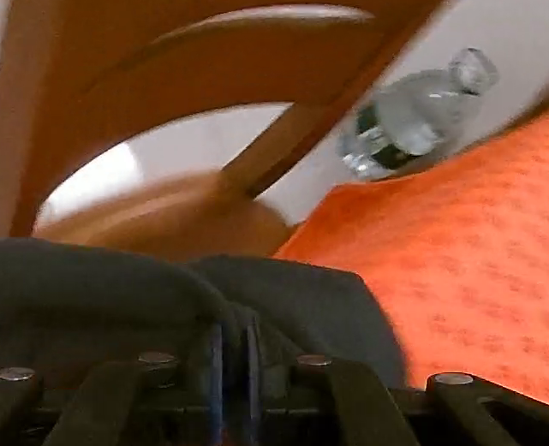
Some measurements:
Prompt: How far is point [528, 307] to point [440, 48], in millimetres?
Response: roughly 1180 millimetres

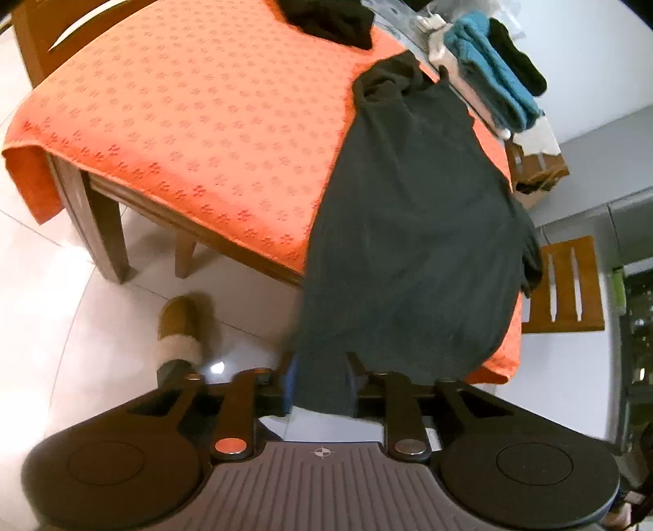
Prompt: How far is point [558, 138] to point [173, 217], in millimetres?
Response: roughly 1838 millimetres

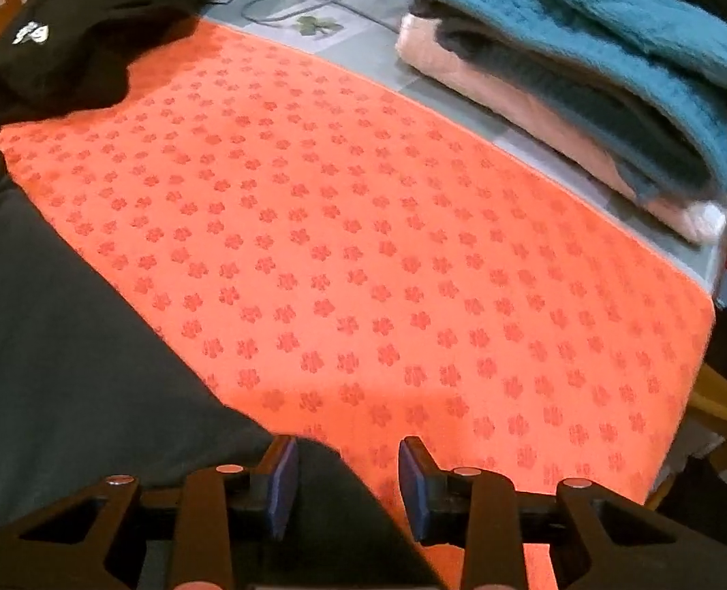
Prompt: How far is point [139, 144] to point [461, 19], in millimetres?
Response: roughly 262 millimetres

